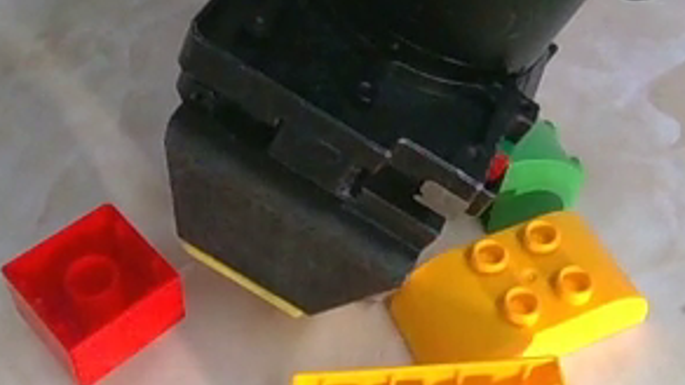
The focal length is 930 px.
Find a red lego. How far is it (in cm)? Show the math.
Location: (97, 292)
Opposite edges: (38, 333), (151, 248)
Span in the image = sqrt((151 - 38)**2 + (333 - 248)**2) = 141 px
Real span ~ 3.3 cm
Depth = focal length * real span / span in the image = 930 * 3.3 / 141 = 21.8 cm
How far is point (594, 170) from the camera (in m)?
0.290
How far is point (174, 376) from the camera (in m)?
0.233
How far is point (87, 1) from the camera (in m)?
0.332
